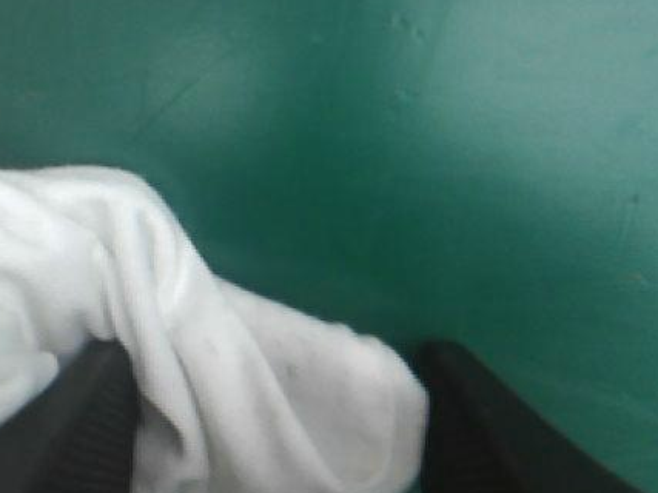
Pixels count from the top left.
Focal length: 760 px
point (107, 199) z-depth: 10.3 cm
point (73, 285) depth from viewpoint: 10.2 cm
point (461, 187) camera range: 10.8 cm
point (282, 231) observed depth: 11.1 cm
